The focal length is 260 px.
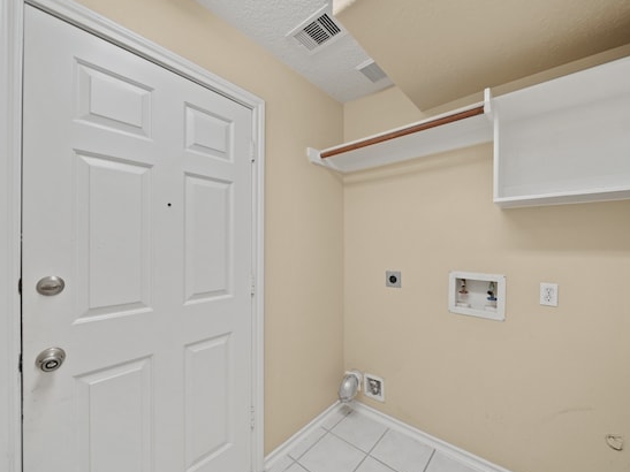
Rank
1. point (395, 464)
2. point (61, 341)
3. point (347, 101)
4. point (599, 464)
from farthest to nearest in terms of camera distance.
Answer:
point (347, 101) → point (395, 464) → point (599, 464) → point (61, 341)

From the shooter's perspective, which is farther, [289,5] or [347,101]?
[347,101]

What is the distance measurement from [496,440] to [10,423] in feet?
6.88

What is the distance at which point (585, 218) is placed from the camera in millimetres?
1145

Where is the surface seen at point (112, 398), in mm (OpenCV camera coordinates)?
(-766, 620, 1020)

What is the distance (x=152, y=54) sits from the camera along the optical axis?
110 cm

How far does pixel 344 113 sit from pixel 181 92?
131 cm

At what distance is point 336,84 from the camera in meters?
1.84

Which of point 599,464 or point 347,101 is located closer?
point 599,464

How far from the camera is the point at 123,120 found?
104 centimetres

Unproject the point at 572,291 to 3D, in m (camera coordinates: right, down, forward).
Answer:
(1.26, 0.27, 1.18)

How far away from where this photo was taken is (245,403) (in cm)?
143

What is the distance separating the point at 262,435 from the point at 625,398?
178 cm

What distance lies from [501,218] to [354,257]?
1.02 m

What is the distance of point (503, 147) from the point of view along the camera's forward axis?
131 cm

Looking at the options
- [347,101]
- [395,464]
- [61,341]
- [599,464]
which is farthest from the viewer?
[347,101]

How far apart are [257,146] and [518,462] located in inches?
88.1

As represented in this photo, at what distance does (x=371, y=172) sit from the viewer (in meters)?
1.92

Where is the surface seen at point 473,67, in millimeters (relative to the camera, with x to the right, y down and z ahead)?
(808, -853, 1248)

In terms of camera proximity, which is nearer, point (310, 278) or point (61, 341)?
point (61, 341)

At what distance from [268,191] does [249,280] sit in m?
0.53

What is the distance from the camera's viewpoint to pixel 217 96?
133 centimetres

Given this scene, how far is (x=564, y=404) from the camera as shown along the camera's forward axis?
1.20 meters
